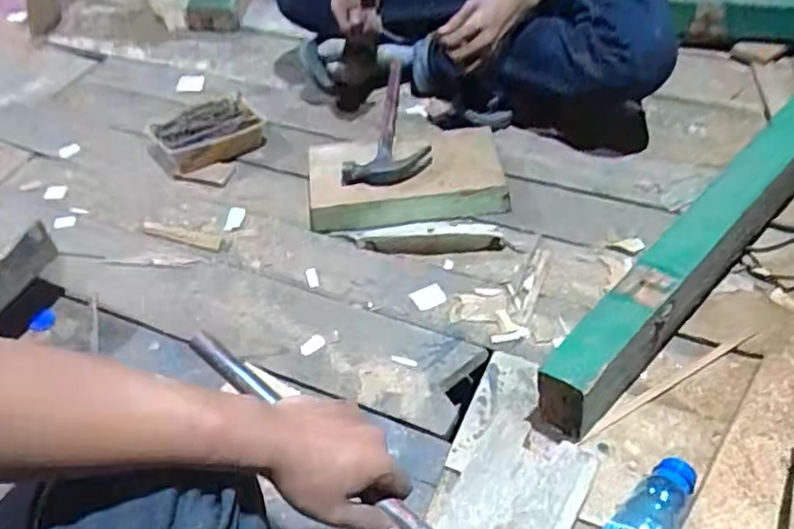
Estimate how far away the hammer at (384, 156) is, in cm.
100.4
